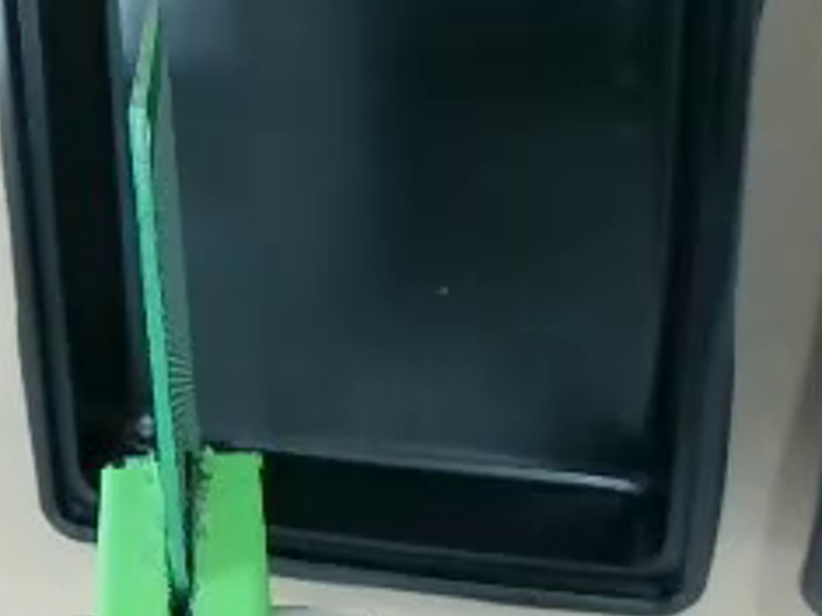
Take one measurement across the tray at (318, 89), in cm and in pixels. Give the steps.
Actual size ≈ 13.4 cm
Edge pixels: (1, 89), (746, 89)
Size in the image = 746 − 1 = 745 px
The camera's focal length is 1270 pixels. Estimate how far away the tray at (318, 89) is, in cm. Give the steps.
Depth = focal length × actual size ÷ size in the image = 1270 × 13.4 ÷ 745 = 22.8 cm
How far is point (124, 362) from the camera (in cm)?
27.1
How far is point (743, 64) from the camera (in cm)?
19.7
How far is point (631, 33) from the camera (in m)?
0.225
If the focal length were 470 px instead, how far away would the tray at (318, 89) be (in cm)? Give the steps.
Depth = focal length × actual size ÷ size in the image = 470 × 13.4 ÷ 745 = 8.5 cm
